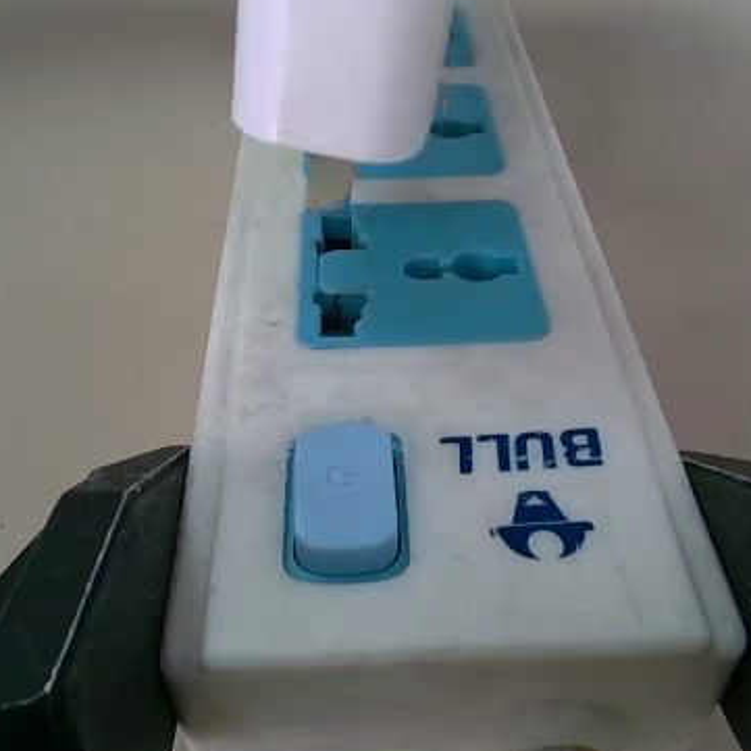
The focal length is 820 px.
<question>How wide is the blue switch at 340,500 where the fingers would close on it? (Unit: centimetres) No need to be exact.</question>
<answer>1 cm</answer>
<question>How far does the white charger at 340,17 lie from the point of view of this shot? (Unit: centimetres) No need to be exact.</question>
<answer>9 cm</answer>
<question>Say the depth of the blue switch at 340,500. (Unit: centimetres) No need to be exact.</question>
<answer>8 cm</answer>
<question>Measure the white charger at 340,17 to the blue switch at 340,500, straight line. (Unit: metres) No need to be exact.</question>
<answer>0.05 m</answer>
